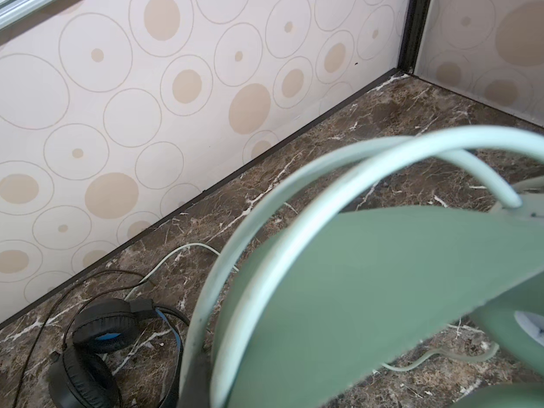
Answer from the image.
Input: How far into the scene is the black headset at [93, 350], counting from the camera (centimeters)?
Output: 41.7
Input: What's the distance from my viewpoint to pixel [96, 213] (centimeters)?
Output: 53.5
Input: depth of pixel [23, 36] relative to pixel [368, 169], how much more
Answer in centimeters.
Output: 24.8
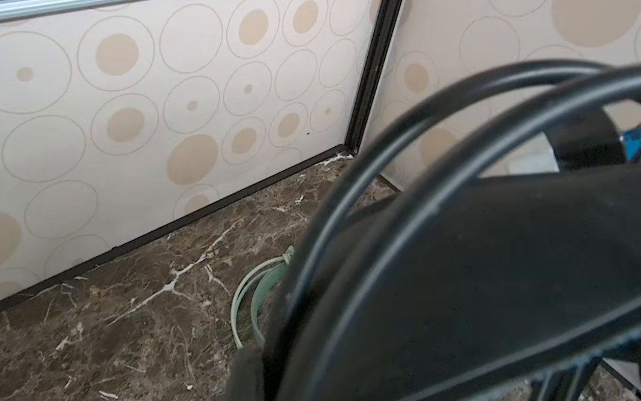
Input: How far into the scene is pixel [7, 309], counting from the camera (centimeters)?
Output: 57.2
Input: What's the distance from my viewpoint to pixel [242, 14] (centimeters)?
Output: 59.2
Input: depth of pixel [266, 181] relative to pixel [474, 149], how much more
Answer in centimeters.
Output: 79.6
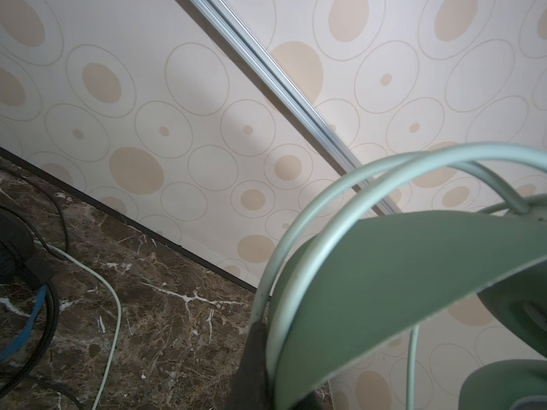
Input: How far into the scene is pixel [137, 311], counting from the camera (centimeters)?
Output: 41.5
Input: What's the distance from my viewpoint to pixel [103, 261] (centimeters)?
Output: 42.1
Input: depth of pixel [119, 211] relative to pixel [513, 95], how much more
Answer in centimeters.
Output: 10.3
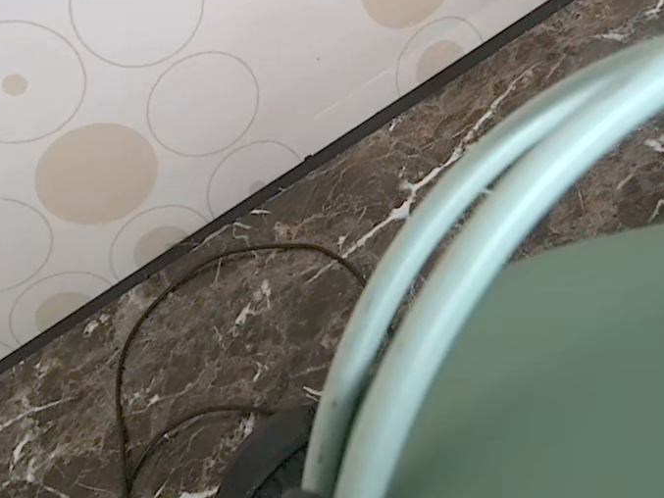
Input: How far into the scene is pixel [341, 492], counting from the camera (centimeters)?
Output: 7.8
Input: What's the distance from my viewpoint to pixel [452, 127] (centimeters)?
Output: 60.3
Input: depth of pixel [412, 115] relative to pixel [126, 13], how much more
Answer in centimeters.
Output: 12.7
